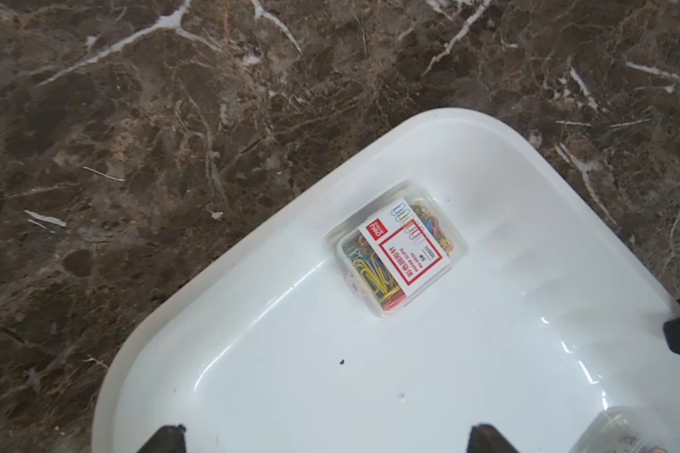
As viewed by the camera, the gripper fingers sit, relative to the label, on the left.
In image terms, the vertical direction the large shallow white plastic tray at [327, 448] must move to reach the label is up.
